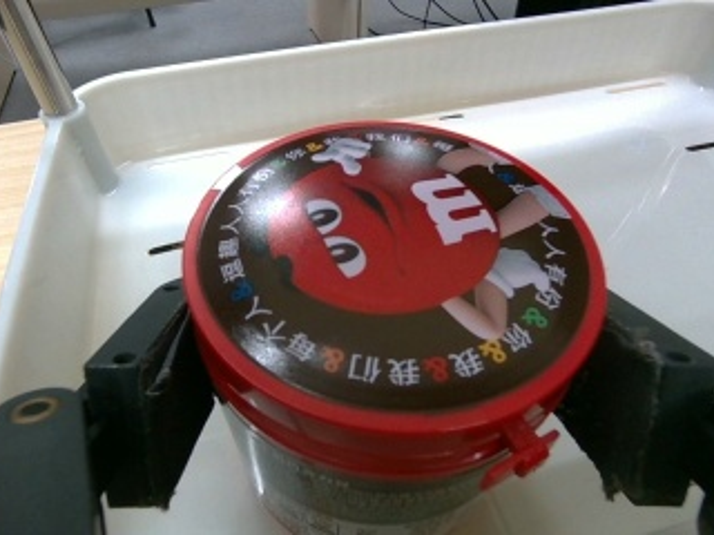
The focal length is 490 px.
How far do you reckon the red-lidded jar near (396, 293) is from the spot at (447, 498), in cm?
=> 3.2 cm
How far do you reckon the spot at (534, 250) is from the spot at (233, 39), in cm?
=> 203.6 cm
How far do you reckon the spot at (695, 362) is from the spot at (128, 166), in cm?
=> 21.1 cm
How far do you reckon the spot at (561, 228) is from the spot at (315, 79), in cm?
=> 16.8 cm
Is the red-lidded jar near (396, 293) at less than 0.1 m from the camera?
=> Yes
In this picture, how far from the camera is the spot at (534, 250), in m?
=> 0.073 m
